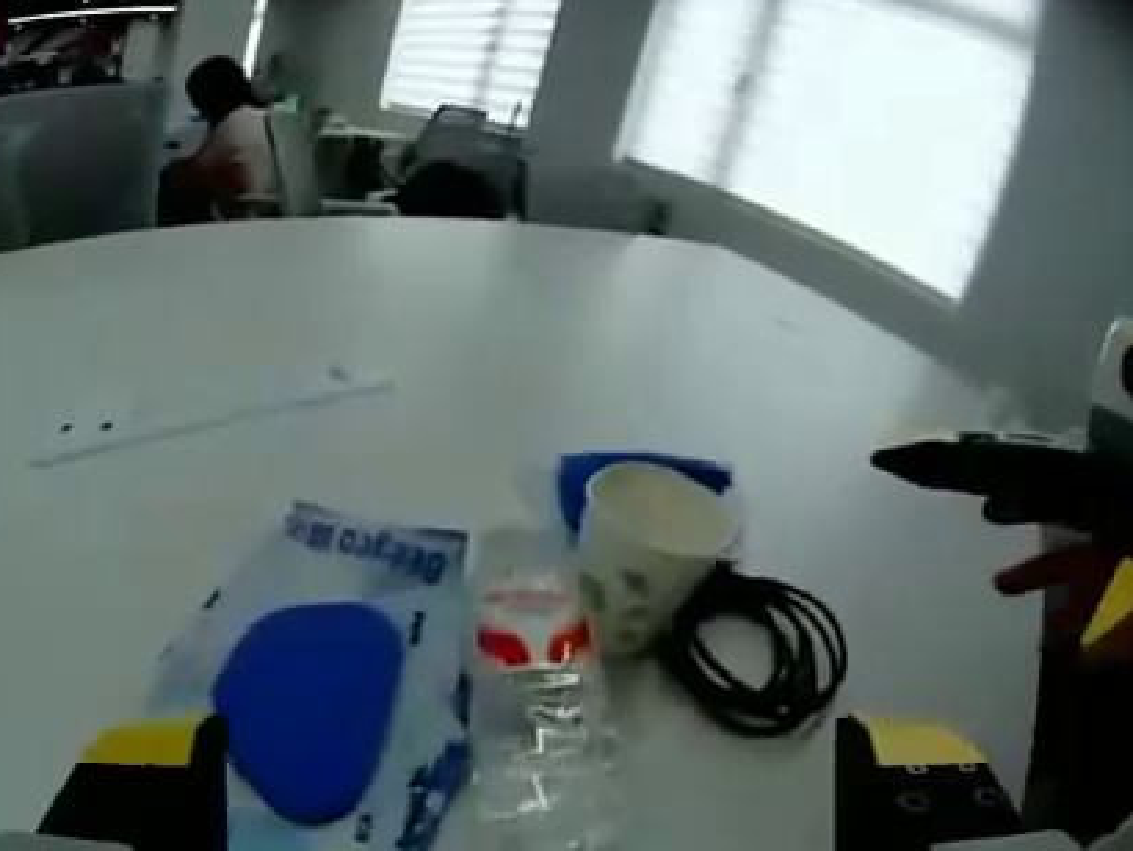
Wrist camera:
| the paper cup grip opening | 7.0 cm |
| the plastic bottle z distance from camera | 20.8 cm |
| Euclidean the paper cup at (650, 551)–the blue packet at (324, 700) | 15.8 cm |
